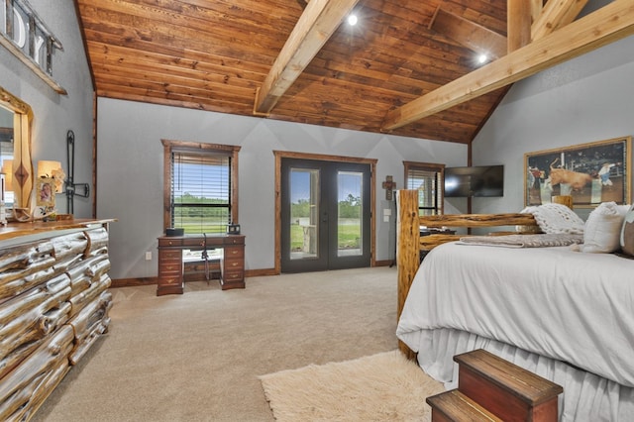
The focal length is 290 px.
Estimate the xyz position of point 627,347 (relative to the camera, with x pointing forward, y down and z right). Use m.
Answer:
(1.17, 0.55, 1.25)

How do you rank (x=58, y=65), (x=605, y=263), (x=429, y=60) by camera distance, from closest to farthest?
(x=605, y=263), (x=58, y=65), (x=429, y=60)

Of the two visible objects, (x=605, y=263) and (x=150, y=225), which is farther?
(x=150, y=225)

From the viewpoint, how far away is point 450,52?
4.83 m

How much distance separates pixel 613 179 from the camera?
177 inches

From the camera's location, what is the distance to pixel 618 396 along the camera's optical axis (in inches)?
48.0

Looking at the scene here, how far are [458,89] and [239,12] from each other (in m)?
3.15

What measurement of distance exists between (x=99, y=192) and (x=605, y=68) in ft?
26.1

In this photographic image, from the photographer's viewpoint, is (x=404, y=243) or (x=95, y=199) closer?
(x=404, y=243)

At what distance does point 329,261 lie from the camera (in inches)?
215

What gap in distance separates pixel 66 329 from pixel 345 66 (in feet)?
15.2

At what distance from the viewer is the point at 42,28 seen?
2.60 m

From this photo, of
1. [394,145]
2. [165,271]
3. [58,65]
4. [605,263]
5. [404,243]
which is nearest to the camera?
[605,263]

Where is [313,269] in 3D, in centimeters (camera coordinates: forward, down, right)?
(532, 108, -6)

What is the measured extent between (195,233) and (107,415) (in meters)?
3.20

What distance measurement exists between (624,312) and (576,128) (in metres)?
5.26

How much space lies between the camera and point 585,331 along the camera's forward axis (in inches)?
49.9

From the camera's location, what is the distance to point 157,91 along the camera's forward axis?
173 inches

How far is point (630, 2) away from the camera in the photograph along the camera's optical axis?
253 cm

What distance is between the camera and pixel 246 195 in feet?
16.0

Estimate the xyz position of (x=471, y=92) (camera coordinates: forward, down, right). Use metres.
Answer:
(3.99, -1.62, 2.11)

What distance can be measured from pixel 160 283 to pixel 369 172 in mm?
4055

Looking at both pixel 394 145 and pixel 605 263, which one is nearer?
pixel 605 263
